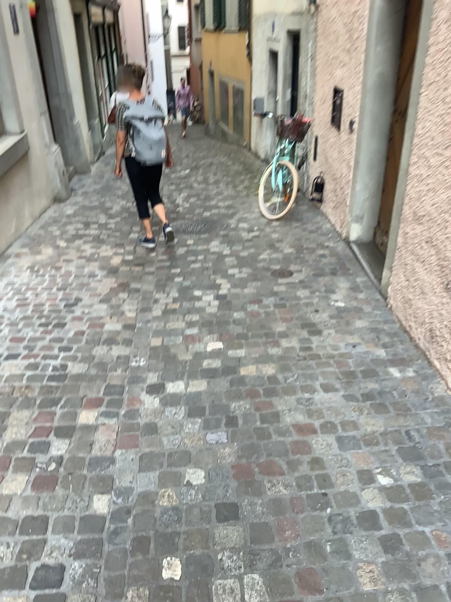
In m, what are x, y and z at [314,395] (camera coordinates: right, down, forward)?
(0.47, 0.52, 2.59)

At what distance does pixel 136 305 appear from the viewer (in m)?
3.82

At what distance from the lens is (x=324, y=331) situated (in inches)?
129

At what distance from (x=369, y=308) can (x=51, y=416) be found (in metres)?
2.25

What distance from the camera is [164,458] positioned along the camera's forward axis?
7.21 feet

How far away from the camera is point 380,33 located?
141 inches

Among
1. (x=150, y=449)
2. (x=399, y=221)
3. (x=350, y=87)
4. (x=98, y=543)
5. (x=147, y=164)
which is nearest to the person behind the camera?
(x=98, y=543)

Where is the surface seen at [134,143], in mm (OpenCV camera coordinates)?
(-808, -1345, 4449)

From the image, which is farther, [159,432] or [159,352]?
[159,352]

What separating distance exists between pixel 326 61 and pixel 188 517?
3.91 m

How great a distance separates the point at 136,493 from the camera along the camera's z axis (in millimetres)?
2004

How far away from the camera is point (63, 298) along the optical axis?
3.95 metres

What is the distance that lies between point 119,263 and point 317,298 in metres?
1.99

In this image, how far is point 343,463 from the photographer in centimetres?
209

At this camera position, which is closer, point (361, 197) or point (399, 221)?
point (399, 221)

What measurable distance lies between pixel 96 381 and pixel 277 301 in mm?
1561

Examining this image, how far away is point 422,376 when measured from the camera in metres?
2.67

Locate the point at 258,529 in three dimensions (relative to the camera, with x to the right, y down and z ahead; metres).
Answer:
(0.12, 0.85, 1.81)

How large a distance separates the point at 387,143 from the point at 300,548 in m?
3.20

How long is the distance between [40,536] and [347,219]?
3436mm

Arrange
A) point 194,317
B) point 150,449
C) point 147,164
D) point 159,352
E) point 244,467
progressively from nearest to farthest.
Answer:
point 244,467 → point 150,449 → point 159,352 → point 194,317 → point 147,164

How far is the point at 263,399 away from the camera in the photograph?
8.48 ft

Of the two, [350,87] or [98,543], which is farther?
[350,87]
